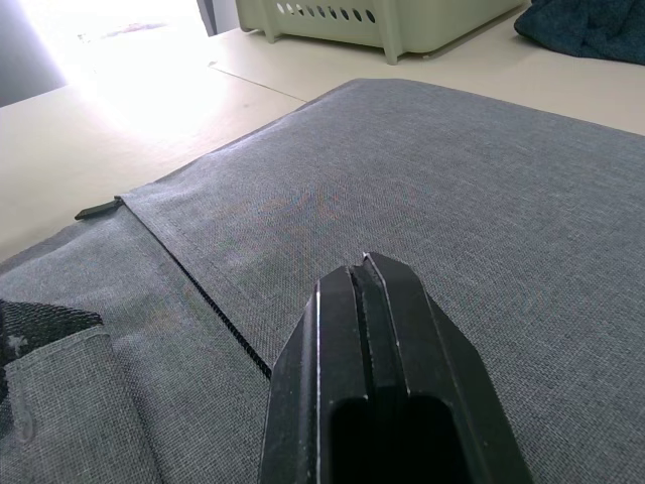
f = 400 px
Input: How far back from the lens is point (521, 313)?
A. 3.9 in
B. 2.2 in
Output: A
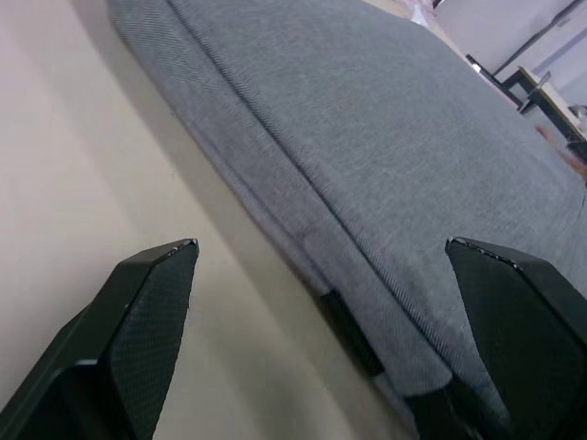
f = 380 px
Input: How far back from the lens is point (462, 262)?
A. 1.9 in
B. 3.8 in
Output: B
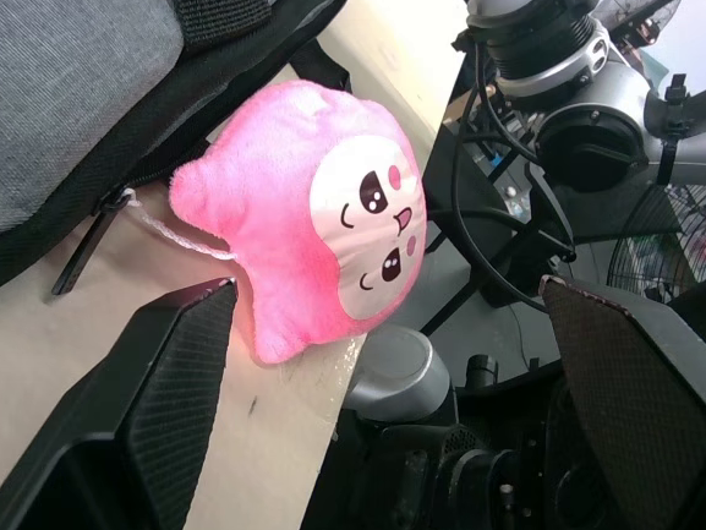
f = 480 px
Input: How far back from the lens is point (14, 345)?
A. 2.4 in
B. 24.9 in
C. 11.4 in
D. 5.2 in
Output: D
